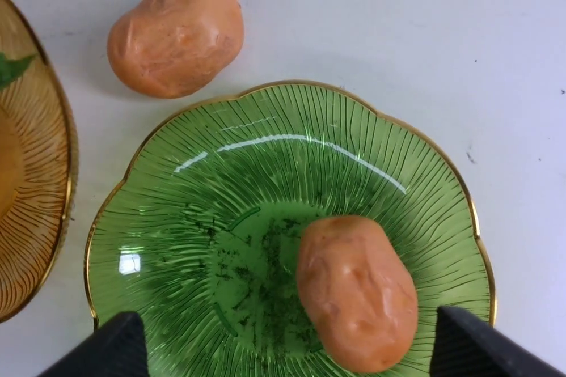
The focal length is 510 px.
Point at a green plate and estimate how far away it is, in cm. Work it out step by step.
Position in the image: (278, 156)
Edges: (87, 244), (482, 244)
Size in pixels = 482 − 87 = 395 px
Actual size ≈ 24.4 cm
Distance = focal length × actual size / size in pixels = 510 × 24.4 / 395 = 31.5 cm
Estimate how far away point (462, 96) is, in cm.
35.2
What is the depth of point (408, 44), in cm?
36.0
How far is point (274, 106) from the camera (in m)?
0.330
